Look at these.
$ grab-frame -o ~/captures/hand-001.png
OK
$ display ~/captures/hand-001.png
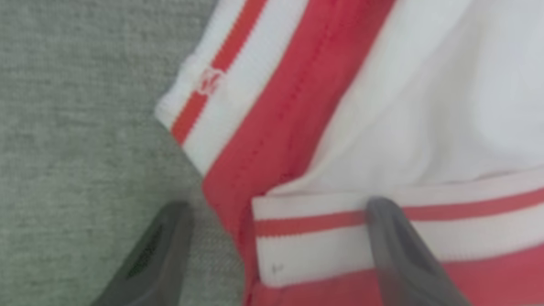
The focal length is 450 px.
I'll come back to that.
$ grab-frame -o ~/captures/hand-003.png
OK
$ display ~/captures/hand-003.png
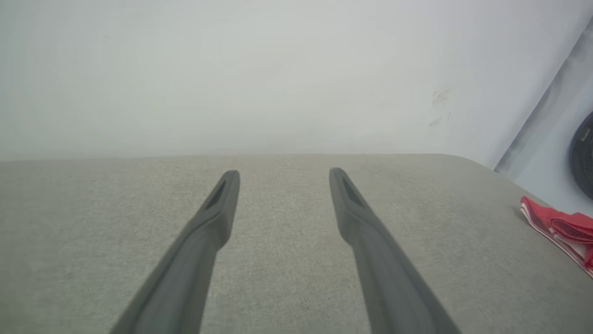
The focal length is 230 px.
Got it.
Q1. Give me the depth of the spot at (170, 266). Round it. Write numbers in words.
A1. Six centimetres

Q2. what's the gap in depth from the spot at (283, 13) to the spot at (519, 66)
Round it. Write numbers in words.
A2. Twenty-seven centimetres

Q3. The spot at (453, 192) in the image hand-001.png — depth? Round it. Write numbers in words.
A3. Eleven centimetres

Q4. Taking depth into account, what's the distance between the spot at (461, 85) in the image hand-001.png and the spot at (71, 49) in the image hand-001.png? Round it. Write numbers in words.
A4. Eight centimetres

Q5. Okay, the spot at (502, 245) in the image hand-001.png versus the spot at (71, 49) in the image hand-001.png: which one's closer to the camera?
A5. The spot at (71, 49) in the image hand-001.png

